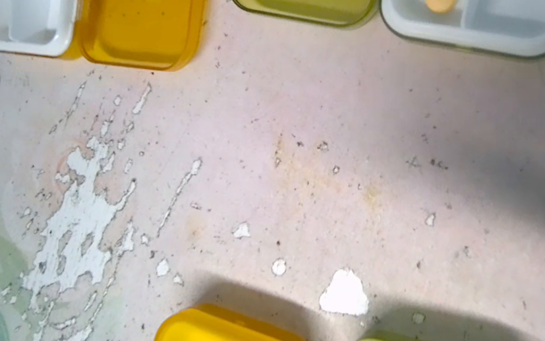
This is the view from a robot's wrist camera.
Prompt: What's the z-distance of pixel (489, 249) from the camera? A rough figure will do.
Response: It's 15 cm away.

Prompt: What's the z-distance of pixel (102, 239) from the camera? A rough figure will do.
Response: It's 26 cm away.

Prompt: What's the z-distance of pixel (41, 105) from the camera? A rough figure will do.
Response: It's 28 cm away.

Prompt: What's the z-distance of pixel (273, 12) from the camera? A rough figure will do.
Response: It's 19 cm away.

